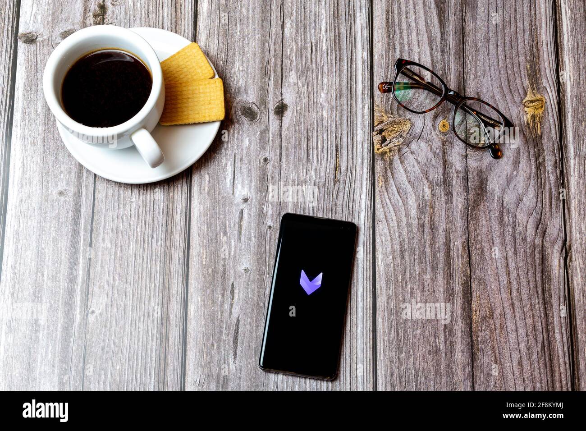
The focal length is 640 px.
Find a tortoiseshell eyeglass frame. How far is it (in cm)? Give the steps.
Location: (444, 97)
Endpoints: (395, 71), (511, 129)
Size in pixels = √((511 - 395)² + (129 - 71)²) = 130 px
Real size ≈ 13.0 cm
Depth = focal length × real size / size in pixels = 640 × 13.0 / 130 = 64.0 cm
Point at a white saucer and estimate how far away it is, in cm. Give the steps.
Location: (164, 136)
Endpoints: (117, 181), (208, 60)
Size in pixels = √((208 - 117)² + (181 - 60)²) = 151 px
Real size ≈ 14.4 cm
Depth = focal length × real size / size in pixels = 640 × 14.4 / 151 = 61.0 cm
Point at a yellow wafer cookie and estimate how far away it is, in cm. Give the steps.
Location: (193, 102)
Endpoints: (163, 109), (223, 95)
Size in pixels = √((223 - 163)² + (109 - 95)²) = 62 px
Real size ≈ 5.9 cm
Depth = focal length × real size / size in pixels = 640 × 5.9 / 62 = 60.9 cm
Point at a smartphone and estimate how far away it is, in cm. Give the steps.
Location: (309, 296)
Endpoints: (297, 374), (320, 217)
Size in pixels = √((320 - 297)² + (374 - 217)²) = 159 px
Real size ≈ 15.4 cm
Depth = focal length × real size / size in pixels = 640 × 15.4 / 159 = 62.0 cm
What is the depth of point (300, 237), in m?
0.63
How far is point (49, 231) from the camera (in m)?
0.63
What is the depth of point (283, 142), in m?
0.64
